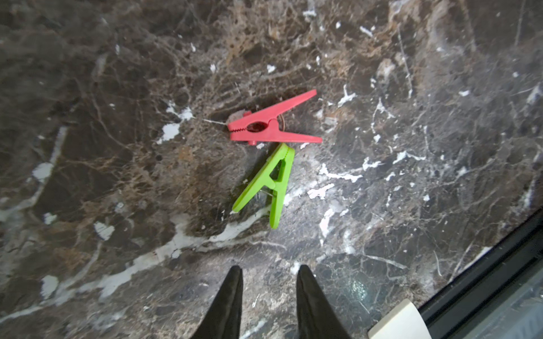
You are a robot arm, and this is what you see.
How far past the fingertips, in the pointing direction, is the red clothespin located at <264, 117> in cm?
4.3
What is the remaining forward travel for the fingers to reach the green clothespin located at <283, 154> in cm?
4.3
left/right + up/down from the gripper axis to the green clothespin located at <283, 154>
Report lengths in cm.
right: 0.9, then up: 4.4
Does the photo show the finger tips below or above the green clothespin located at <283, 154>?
below
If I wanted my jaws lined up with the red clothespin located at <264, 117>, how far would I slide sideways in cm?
left: 0.2
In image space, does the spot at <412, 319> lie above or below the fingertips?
below
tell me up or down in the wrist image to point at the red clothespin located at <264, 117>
up
